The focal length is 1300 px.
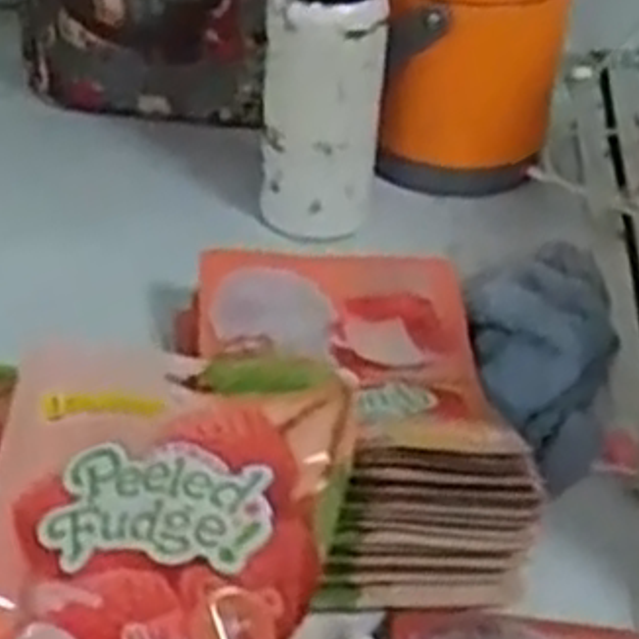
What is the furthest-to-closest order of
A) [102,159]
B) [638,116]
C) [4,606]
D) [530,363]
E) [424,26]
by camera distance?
[638,116], [102,159], [424,26], [530,363], [4,606]

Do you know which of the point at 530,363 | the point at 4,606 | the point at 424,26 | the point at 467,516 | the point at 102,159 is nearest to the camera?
the point at 4,606

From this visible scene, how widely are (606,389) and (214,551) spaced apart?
366mm

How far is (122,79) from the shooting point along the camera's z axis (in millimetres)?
1031

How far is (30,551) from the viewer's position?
1.774 feet

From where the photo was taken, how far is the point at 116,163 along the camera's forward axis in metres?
1.00

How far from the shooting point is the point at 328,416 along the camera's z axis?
566mm

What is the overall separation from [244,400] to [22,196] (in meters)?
0.44

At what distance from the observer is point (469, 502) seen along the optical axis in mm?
622

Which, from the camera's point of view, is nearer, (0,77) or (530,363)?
(530,363)

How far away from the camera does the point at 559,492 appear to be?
28.36 inches

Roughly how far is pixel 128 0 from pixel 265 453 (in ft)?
1.77

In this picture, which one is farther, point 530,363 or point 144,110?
point 144,110

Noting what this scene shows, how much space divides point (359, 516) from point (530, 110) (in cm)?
44.3

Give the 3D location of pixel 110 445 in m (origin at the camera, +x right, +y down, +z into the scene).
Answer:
(-0.091, 0.055, 0.564)

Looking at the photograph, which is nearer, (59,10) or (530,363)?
(530,363)

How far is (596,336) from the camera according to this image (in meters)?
0.81

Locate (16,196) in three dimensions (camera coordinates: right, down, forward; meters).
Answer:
(-0.223, -0.090, 0.956)

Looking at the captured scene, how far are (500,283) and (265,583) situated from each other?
371 mm

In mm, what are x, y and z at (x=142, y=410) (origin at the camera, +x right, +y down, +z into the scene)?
(-79, 40, 572)

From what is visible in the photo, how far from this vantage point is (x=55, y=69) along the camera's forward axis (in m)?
1.06

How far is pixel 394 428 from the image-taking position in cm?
67.4

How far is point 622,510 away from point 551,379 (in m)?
0.10
